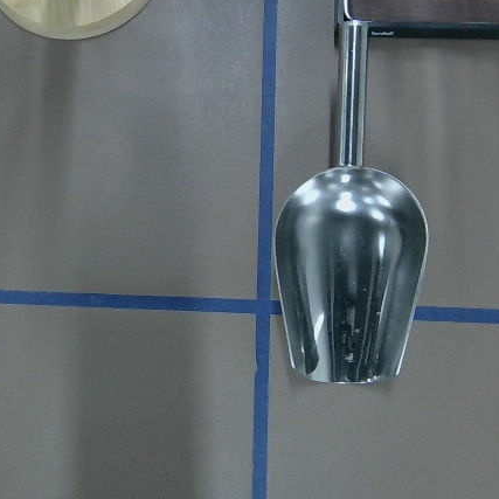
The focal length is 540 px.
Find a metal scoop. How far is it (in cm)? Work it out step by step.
Position in the image: (351, 236)
Endpoints: (295, 193), (424, 218)
Apparent size = sqrt((424 - 295)^2 + (218 - 193)^2) = 131 px
Real size ≈ 8.4 cm
Distance from the camera = focal length * real size / apparent size = 540 * 8.4 / 131 = 34.6 cm
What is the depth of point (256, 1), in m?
0.42
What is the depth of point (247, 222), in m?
0.40
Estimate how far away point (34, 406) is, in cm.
39.0
